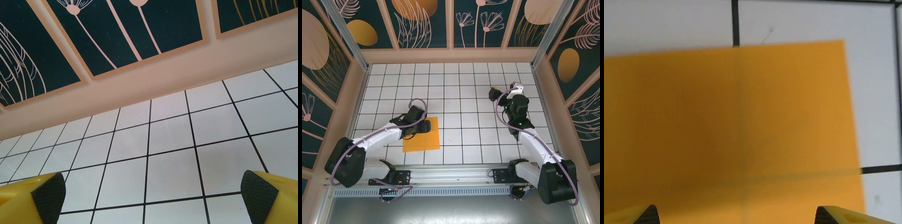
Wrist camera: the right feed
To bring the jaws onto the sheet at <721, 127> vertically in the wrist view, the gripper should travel 0.8 centimeters up.
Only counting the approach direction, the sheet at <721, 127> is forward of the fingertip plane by 5.4 centimeters.
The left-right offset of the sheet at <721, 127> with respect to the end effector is 0.8 centimeters to the left.
